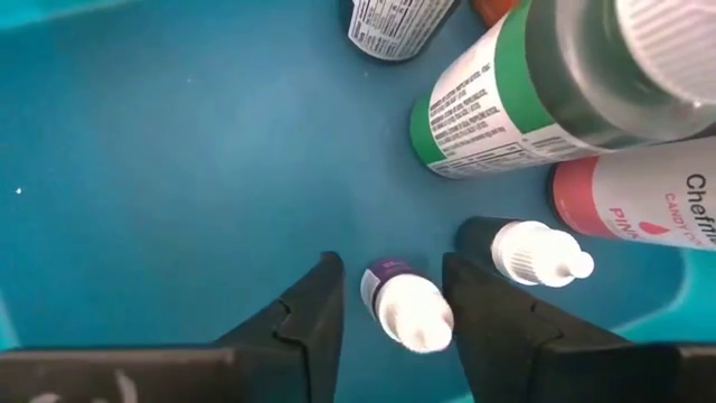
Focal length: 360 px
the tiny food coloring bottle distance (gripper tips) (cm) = 2.4
